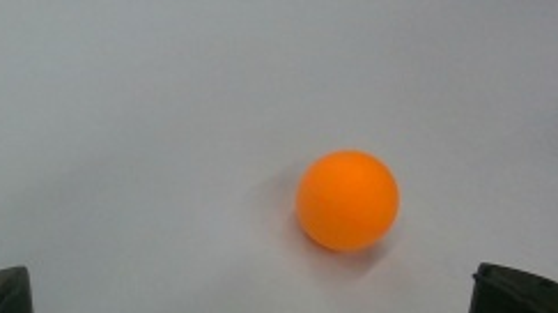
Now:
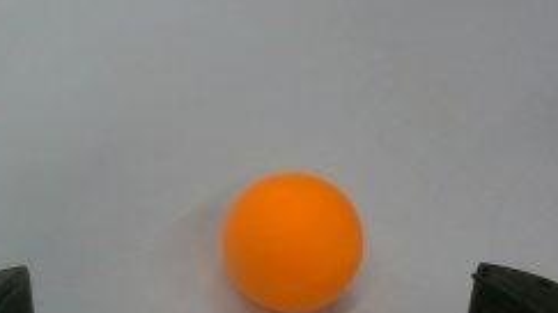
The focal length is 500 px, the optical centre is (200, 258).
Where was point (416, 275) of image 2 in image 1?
[433, 238]
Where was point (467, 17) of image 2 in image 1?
[490, 46]
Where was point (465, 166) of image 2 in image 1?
[477, 164]
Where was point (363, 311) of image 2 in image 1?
[392, 260]
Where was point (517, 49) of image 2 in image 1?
[530, 76]
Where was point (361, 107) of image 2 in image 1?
[398, 113]
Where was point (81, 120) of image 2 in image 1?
[184, 107]
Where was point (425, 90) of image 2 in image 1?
[451, 104]
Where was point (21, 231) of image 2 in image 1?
[145, 182]
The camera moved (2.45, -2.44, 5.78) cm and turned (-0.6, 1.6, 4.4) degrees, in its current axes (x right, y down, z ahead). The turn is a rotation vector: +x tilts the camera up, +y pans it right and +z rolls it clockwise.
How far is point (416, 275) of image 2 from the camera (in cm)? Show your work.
In image 1: (433, 238)
Lens distortion: small
Corrected for the turn = (433, 238) rotated by (0.6, -1.6, -4.4) degrees = (414, 216)
Disparity in y = 216 - 275 = -59 px
Pixels from centre = 216 - 258 = -42 px
Depth = (focal length * move down - pixels from centre * move ahead) / disparity = (500 * (-2.44) - (-42) * 5.78) / (-59) = (-1220 - (-242.76)) / (-59) = -977.24 / (-59) = 16.6 cm
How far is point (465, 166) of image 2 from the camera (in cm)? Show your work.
In image 1: (477, 164)
Lens distortion: small
Corrected for the turn = (477, 164) rotated by (0.6, -1.6, -4.4) degrees = (452, 140)
Disparity in y = 140 - 166 = -26 px
Pixels from centre = 140 - 258 = -118 px
Depth = (focal length * move down - pixels from centre * move ahead) / disparity = (500 * (-2.44) - (-118) * 5.78) / (-26) = (-1220 - (-682.04)) / (-26) = -537.96 / (-26) = 20.7 cm
